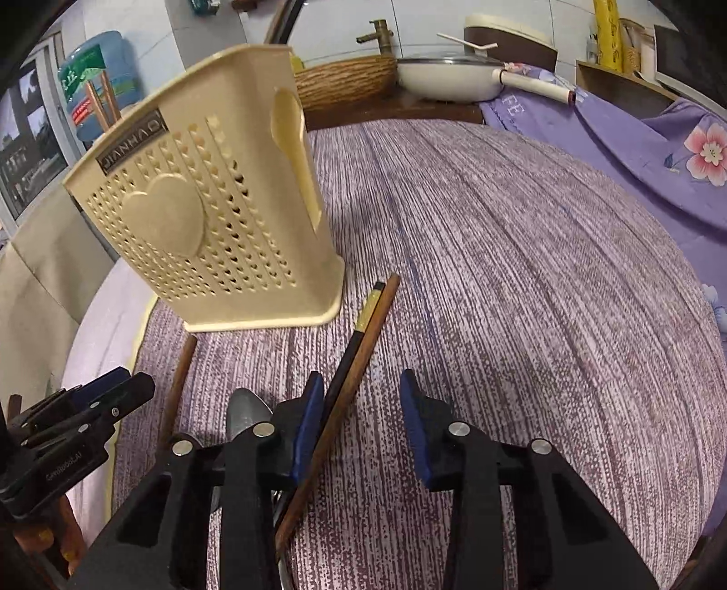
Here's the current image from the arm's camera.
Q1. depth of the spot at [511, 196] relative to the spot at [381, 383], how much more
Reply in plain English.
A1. The depth gap between the spot at [381, 383] and the farther spot at [511, 196] is 8.7 centimetres.

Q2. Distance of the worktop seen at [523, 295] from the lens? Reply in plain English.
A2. The worktop seen at [523, 295] lies at roughly 15.7 centimetres from the camera.

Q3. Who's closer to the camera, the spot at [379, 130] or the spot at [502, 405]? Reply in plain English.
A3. Of the spot at [379, 130] and the spot at [502, 405], the shallower in depth is the spot at [502, 405].

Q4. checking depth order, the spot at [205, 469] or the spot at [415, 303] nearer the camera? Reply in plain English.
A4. Measured from the camera, the closer of the spot at [205, 469] and the spot at [415, 303] is the spot at [205, 469].

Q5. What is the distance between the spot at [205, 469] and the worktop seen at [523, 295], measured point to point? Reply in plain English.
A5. distance from the spot at [205, 469] to the worktop seen at [523, 295] is roughly 18.5 centimetres

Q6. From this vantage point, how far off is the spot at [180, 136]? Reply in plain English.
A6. The spot at [180, 136] sits 7.6 centimetres from the camera.

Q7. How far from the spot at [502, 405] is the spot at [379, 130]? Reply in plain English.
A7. Measured in 3D, the distance from the spot at [379, 130] to the spot at [502, 405] is 44.9 centimetres.

